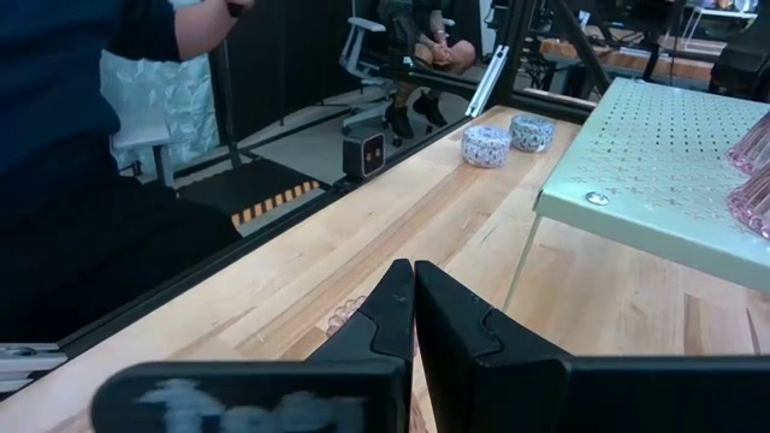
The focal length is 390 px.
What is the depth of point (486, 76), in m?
0.69
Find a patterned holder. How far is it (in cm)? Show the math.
Position in the image: (533, 128)
Endpoints: (532, 116), (532, 152)
Size in the image = 152 - 116 = 36 px
Real size ≈ 5.3 cm
Distance from the camera = focal length · real size / size in the image = 390 · 5.3 / 36 = 57.4 cm
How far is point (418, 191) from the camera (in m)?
0.44
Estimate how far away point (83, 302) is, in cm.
49.0
